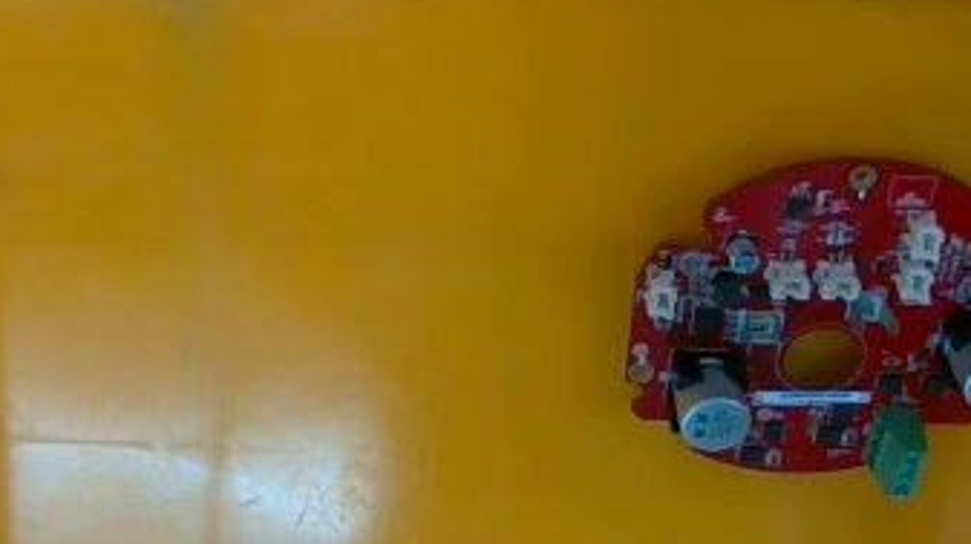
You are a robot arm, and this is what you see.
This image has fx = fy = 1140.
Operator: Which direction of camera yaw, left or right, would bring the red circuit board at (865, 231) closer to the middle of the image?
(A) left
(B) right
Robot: (B) right
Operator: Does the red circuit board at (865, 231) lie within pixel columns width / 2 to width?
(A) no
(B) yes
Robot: (B) yes
